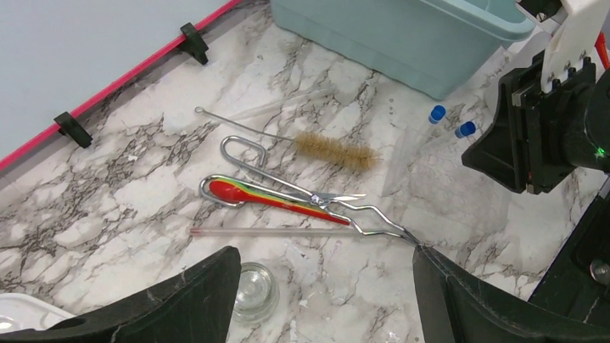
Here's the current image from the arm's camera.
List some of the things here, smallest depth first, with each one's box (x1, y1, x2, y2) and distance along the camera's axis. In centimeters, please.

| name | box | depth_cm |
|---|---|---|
| black binder clip | [54, 111, 92, 148] | 32.8 |
| glass stirring rod | [188, 227, 362, 237] | 35.1 |
| metal crucible tongs | [199, 136, 422, 245] | 35.9 |
| red plastic spoon | [209, 180, 350, 226] | 35.9 |
| light blue plastic bin | [271, 0, 534, 99] | 38.6 |
| black binder clip | [178, 23, 209, 65] | 39.0 |
| brown bristle test tube brush | [195, 106, 378, 172] | 39.8 |
| clear plastic bag | [389, 127, 511, 228] | 43.1 |
| clear tube with blue cap | [382, 105, 446, 197] | 44.5 |

